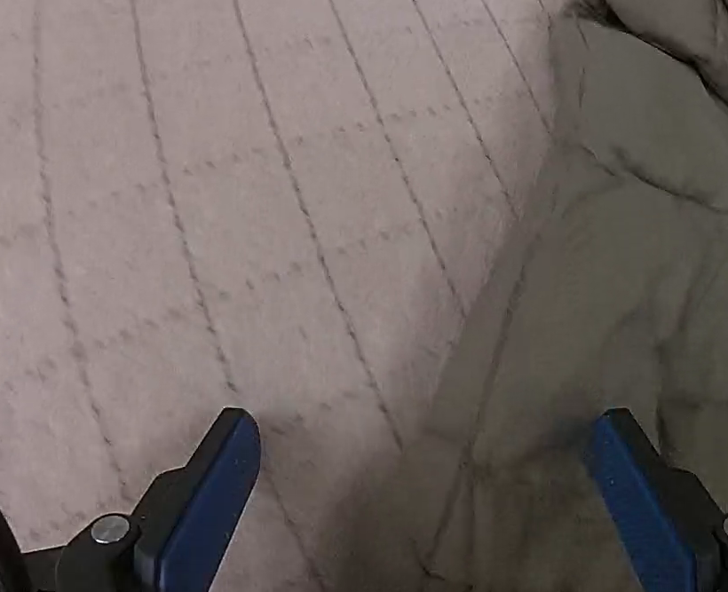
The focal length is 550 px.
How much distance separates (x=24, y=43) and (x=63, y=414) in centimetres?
10.4

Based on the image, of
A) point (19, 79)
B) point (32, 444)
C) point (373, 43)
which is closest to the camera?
point (32, 444)

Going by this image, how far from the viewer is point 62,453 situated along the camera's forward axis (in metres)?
0.100

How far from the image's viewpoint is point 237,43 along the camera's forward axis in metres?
0.143

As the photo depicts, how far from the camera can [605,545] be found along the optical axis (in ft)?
0.376

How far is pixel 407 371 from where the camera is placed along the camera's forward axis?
0.129 meters

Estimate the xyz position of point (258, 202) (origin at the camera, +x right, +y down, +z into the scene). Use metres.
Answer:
(-0.026, -0.023, 0.131)

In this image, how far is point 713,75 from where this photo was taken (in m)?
0.175

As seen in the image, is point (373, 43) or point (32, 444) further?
point (373, 43)

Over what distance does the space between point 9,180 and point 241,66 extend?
71mm

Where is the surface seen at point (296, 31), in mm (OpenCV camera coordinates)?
(-22, -80, 151)

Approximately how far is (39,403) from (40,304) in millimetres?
22

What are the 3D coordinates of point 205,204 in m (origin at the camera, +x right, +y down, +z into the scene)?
(-0.038, -0.022, 0.126)

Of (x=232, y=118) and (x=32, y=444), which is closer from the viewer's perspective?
(x=32, y=444)

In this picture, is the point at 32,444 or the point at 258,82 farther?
the point at 258,82

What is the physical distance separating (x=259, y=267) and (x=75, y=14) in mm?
99

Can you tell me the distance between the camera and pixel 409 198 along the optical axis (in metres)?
0.144

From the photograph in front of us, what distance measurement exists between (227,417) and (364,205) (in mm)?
64

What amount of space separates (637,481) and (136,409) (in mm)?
100

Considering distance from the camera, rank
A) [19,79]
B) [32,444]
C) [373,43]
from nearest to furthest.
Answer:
1. [32,444]
2. [19,79]
3. [373,43]

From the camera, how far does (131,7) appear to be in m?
0.136

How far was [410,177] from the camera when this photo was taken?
0.146 metres

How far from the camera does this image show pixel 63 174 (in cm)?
11.7
